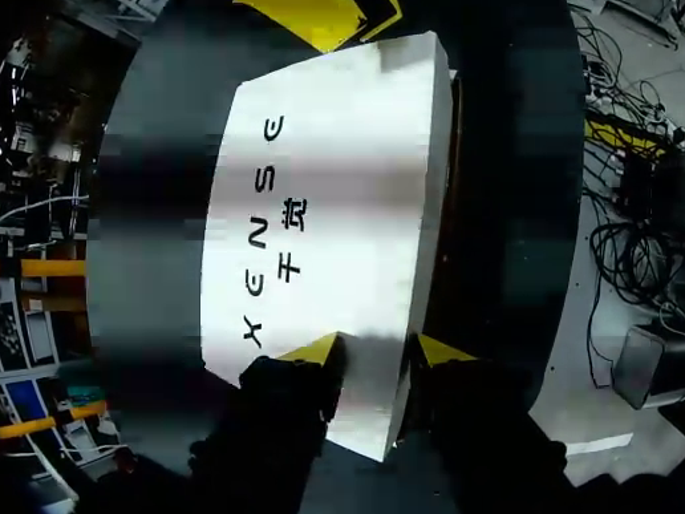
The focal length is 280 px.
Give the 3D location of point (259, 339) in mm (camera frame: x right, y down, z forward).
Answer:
(-42, 41, 131)

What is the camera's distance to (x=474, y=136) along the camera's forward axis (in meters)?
0.14

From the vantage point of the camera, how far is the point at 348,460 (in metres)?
0.18

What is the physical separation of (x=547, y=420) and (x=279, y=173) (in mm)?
1187

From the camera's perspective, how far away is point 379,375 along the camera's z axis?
99mm

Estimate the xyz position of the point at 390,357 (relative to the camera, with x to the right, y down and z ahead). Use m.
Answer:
(0.017, 0.037, 0.097)

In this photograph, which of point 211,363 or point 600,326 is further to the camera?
point 600,326

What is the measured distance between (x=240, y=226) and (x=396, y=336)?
0.09 metres

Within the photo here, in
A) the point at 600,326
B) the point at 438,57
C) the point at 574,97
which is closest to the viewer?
the point at 438,57

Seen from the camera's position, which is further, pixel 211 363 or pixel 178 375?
pixel 178 375

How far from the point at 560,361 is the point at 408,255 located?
35.91 inches

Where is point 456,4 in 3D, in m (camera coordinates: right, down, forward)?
(0.079, -0.189, 0.133)

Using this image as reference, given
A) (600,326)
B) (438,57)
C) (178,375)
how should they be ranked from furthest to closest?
(600,326), (178,375), (438,57)

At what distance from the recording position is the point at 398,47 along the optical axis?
0.299 feet

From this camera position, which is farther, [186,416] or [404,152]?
[186,416]

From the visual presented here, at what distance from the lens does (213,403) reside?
0.23m

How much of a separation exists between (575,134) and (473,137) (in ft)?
0.23

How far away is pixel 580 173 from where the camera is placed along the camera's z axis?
0.377ft

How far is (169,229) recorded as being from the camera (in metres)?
0.24

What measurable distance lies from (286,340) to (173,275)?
184 millimetres

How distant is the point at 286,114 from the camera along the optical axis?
0.395 ft

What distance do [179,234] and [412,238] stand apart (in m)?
0.23

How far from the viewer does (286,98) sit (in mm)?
121
